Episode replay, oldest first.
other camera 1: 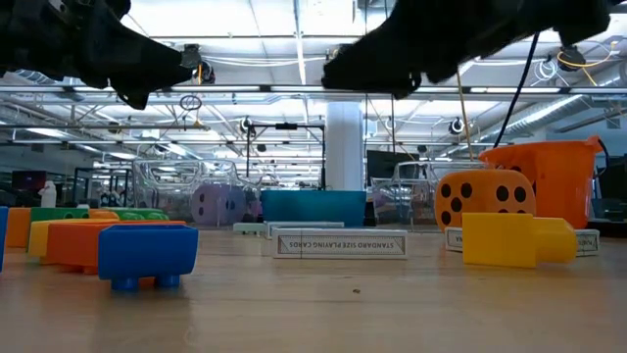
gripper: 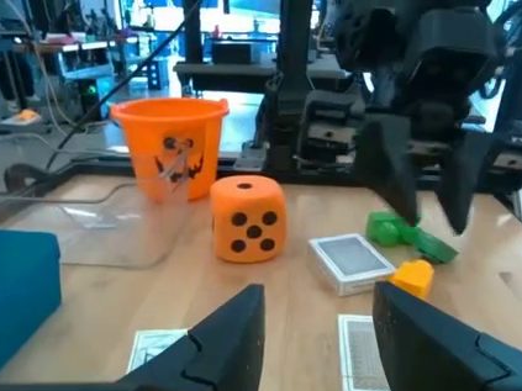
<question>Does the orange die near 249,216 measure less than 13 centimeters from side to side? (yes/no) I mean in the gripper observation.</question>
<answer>Yes</answer>
